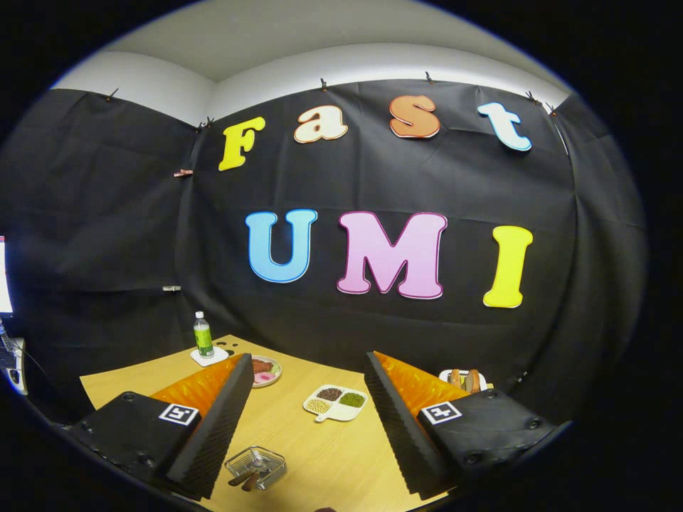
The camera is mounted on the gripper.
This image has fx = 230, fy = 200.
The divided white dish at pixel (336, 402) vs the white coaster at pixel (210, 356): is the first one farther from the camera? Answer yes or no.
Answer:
no
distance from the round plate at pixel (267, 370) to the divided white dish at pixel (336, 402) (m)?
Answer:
0.298 meters
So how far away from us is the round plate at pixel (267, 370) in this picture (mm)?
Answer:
689 millimeters
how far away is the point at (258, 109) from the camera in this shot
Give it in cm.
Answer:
90.6 centimeters
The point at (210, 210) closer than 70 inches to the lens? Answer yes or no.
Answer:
yes
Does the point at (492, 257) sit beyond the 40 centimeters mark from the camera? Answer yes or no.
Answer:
yes
